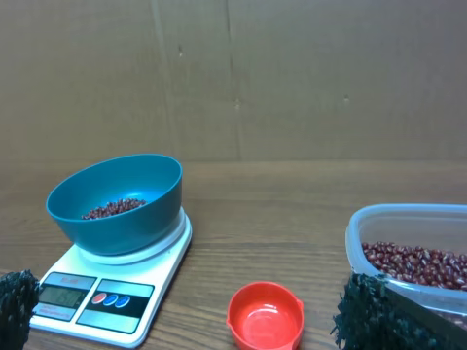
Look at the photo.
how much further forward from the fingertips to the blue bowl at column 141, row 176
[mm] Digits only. 350
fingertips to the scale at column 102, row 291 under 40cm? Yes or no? yes
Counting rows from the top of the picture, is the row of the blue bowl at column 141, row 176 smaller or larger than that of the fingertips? smaller
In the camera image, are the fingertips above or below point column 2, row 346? above
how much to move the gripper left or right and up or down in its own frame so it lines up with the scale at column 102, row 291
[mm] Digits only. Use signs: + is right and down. -98, 186
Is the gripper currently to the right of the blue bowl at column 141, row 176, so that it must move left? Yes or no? yes
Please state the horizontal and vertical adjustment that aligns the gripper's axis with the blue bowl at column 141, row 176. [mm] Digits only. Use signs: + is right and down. -77, 126
